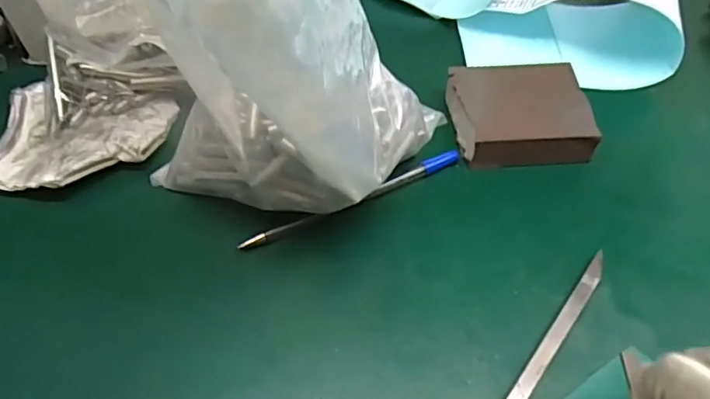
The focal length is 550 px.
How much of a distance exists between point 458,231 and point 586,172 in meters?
0.096

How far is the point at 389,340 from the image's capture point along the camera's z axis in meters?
0.278

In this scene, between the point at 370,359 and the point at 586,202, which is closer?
the point at 370,359

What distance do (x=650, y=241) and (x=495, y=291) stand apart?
9.6 centimetres

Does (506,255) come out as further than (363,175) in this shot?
Yes

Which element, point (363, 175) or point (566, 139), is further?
point (566, 139)

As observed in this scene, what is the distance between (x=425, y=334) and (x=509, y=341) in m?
0.041

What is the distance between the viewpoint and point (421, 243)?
1.026 ft

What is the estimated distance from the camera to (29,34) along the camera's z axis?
40.2cm

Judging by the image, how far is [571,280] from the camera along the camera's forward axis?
28.9 centimetres

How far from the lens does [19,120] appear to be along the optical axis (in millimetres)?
379

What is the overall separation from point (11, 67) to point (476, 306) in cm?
38.5

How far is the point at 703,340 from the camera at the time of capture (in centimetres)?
26.9

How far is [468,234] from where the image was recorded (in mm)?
315

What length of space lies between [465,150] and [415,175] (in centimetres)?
3.8

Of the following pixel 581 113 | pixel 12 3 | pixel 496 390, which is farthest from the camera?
pixel 12 3

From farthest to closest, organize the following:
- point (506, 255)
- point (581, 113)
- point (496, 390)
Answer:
point (581, 113)
point (506, 255)
point (496, 390)

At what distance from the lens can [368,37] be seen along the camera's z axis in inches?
10.72

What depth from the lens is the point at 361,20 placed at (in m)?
0.264

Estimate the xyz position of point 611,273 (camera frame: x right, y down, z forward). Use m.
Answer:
(0.135, 0.039, 0.292)

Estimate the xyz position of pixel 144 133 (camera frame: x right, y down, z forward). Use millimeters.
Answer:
(-132, -41, 348)

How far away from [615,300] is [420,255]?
102mm

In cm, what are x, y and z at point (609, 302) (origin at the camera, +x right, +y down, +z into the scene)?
(13.0, 5.2, 28.2)
